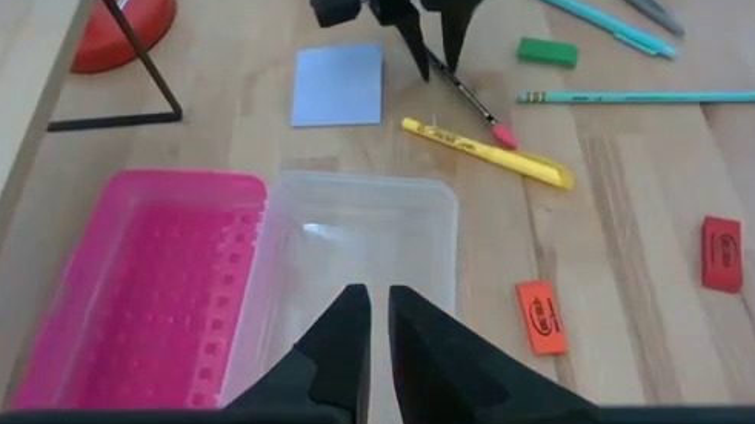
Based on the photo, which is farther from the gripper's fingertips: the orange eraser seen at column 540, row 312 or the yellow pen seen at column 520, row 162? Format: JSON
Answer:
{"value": "yellow pen"}
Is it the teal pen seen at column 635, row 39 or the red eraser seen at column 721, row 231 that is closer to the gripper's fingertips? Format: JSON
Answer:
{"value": "red eraser"}
